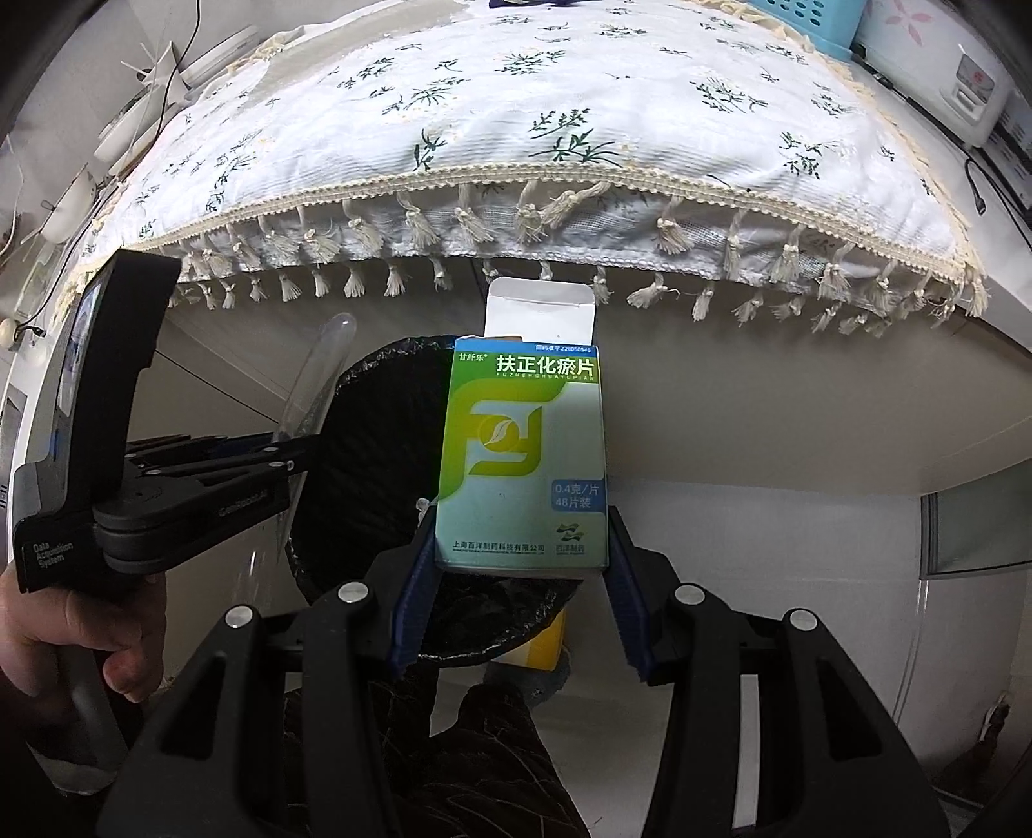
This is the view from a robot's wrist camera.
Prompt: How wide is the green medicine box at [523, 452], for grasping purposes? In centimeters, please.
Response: 4.7 cm.

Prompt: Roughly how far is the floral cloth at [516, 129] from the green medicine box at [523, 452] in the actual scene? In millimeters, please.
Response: 127 mm.

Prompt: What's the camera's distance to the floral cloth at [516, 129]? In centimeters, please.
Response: 12.9 cm.

